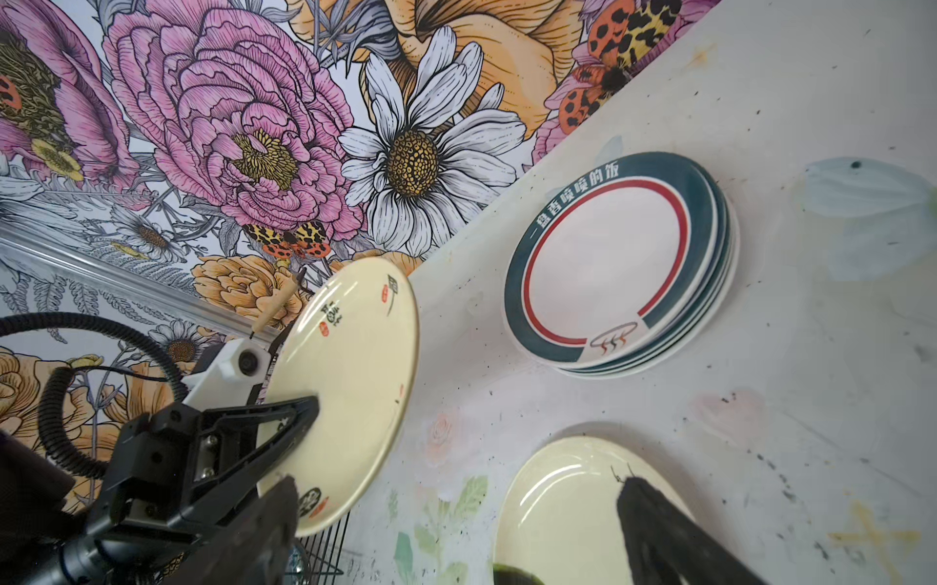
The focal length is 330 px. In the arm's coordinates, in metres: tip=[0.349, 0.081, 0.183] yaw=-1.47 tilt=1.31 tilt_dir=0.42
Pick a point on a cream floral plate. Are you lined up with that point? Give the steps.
Cream floral plate: pixel (349, 350)
Going straight down, the gripper lands at: (692, 546)
Error right in the picture ≈ -0.106 m
Error up in the picture ≈ 0.100 m
Picture right, in the arm's axes = (cos(yaw), sin(yaw)) = (cos(-1.47), sin(-1.47)) = (0.101, -0.995)
Picture up, in the arm's axes = (-sin(yaw), cos(yaw)) = (0.995, 0.101)
Move = error right × picture right + error up × picture up = -0.106 × (0.101, -0.995) + 0.100 × (0.995, 0.101) = (0.089, 0.116) m
Goal = tip + move = (0.349, 0.081) + (0.089, 0.116) = (0.438, 0.197) m
Length of the move = √(0.089² + 0.116²) = 0.146 m
Lined up (within 0.02 m)? 0.146 ≥ 0.02, so no
